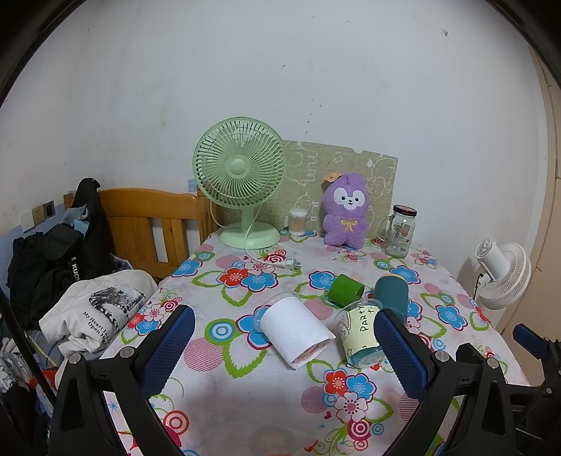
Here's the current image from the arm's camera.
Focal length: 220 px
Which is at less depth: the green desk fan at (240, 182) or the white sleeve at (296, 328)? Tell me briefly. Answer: That would be the white sleeve.
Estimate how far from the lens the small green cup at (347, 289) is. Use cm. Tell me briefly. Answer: 34.6 centimetres or so.
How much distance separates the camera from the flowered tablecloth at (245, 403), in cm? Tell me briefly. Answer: About 19.3 centimetres from the camera.
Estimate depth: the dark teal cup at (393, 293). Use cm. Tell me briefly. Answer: Close to 31.5 centimetres.
